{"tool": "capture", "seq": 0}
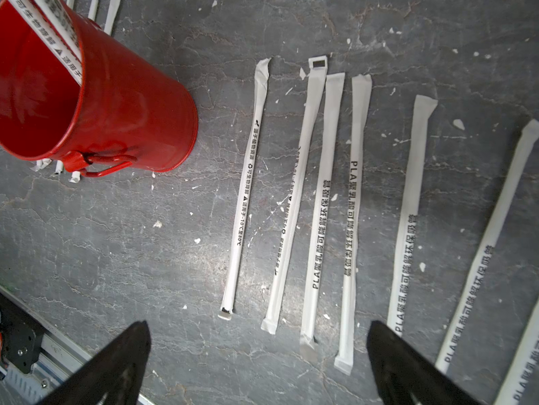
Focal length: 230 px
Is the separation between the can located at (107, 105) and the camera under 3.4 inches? No
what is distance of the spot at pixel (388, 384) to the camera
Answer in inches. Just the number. 3.3
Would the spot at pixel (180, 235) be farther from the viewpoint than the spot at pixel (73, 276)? No
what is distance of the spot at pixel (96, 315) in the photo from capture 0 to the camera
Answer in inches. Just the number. 11.0
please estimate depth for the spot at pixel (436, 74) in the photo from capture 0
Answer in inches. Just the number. 7.0
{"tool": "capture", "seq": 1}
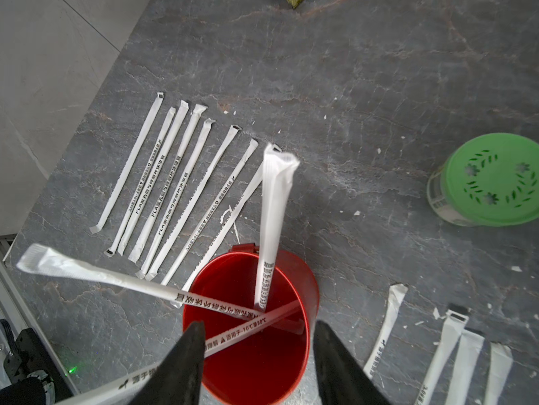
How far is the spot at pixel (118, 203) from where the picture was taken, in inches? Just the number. 13.6
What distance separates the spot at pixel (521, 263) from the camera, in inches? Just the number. 8.3
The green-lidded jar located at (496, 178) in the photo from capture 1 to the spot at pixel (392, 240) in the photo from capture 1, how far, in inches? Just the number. 3.6
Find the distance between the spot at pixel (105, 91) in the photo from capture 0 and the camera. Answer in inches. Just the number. 5.3
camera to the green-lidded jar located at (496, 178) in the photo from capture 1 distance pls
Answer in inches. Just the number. 7.2
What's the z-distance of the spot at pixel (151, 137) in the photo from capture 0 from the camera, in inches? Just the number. 7.0
